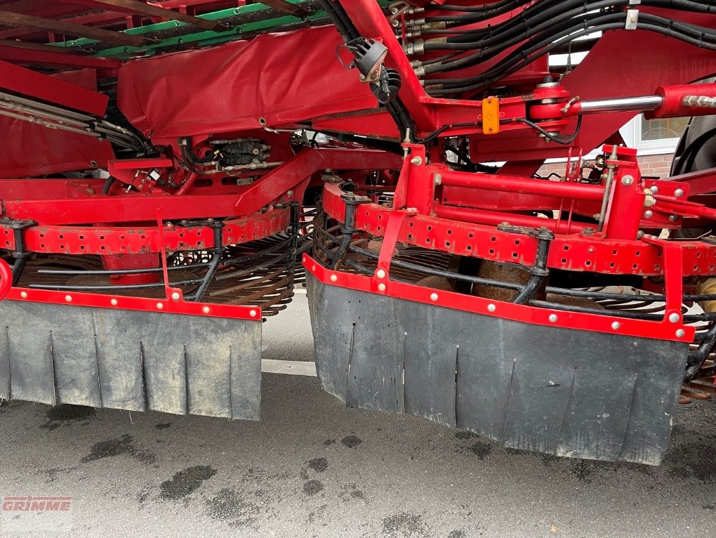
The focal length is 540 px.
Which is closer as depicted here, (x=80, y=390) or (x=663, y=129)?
(x=80, y=390)

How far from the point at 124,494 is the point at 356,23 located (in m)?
1.95

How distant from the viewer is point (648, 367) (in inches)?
60.4

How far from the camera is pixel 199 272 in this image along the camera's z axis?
10.7 ft

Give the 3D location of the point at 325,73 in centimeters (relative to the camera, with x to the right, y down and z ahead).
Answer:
(-14, -83, 230)

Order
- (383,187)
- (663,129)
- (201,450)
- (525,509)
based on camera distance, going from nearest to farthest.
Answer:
1. (525,509)
2. (201,450)
3. (383,187)
4. (663,129)

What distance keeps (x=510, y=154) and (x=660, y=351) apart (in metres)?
1.10

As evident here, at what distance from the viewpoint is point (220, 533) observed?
1911 mm

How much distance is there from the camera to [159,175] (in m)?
2.83

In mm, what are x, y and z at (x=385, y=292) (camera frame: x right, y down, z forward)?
(91, 77, 1779)

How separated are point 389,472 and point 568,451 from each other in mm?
842

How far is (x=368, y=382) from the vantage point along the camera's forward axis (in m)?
1.89

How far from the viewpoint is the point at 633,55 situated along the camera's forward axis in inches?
78.5

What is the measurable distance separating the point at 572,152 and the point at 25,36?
2795mm

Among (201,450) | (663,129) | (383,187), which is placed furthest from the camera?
(663,129)

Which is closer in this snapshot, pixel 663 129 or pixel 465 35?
pixel 465 35

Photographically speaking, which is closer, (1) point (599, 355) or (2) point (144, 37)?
(1) point (599, 355)

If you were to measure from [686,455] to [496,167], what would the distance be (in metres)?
1.77

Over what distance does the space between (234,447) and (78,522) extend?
68cm

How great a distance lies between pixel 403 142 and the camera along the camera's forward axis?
201 centimetres

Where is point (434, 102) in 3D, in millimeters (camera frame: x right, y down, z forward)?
(275, -600, 1968)

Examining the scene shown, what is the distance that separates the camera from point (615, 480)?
85.0 inches

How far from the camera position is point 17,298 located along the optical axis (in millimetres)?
2044
